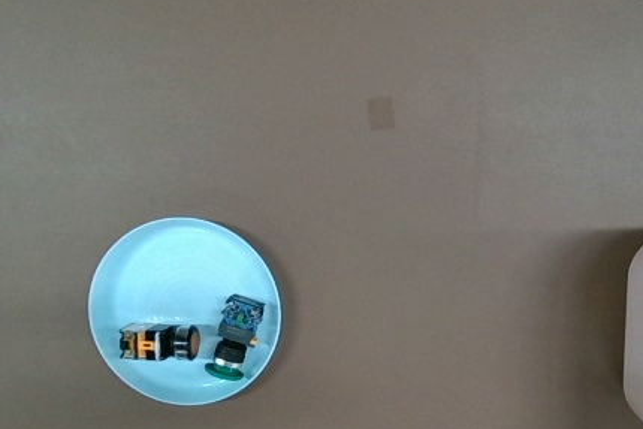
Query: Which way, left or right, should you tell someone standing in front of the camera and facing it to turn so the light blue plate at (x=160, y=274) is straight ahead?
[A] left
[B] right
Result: B
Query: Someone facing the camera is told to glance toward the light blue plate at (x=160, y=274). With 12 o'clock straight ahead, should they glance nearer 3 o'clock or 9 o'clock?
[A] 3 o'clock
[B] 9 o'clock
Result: A
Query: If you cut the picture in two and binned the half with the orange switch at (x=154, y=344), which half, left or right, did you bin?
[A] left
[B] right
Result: A
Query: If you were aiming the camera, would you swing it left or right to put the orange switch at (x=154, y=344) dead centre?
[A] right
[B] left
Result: B
